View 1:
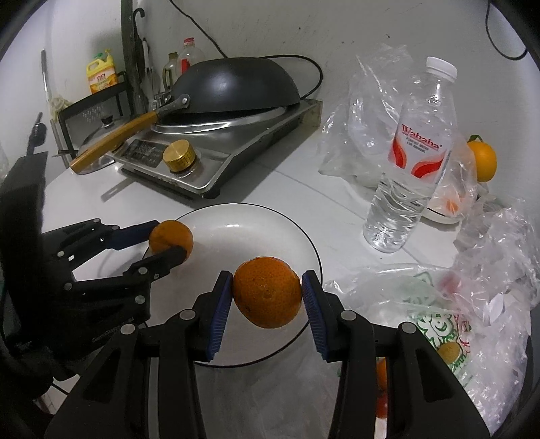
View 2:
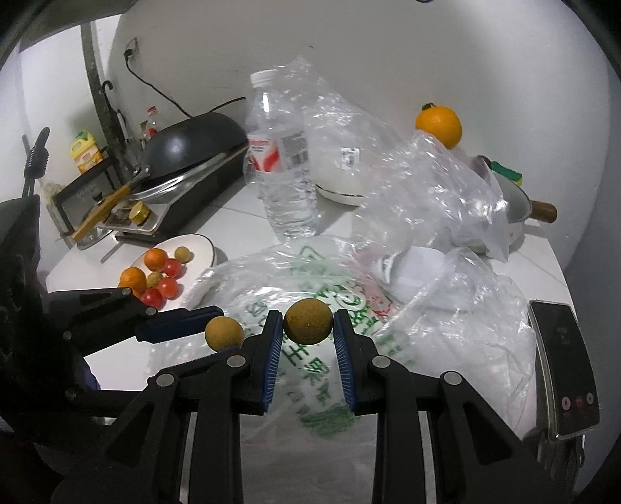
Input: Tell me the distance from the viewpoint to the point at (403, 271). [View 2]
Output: 19.9 cm
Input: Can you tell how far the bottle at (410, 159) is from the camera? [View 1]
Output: 15.2 cm
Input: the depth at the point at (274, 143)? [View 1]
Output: 41.4 cm
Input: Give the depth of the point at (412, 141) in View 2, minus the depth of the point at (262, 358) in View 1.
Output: 6.8 cm
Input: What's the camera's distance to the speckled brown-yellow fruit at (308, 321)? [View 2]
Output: 11.7 cm
